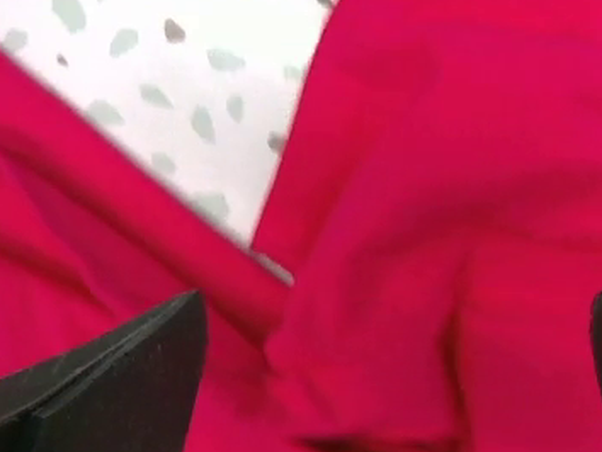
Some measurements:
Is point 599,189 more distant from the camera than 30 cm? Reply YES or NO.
NO.
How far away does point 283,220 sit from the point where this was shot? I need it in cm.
Approx. 28.7 cm.
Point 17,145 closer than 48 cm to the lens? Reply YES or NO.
YES.
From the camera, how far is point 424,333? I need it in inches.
Approx. 10.7 in.
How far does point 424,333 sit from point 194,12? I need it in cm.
Approx. 16.5 cm.
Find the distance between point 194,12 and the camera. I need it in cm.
Approx. 29.0 cm.
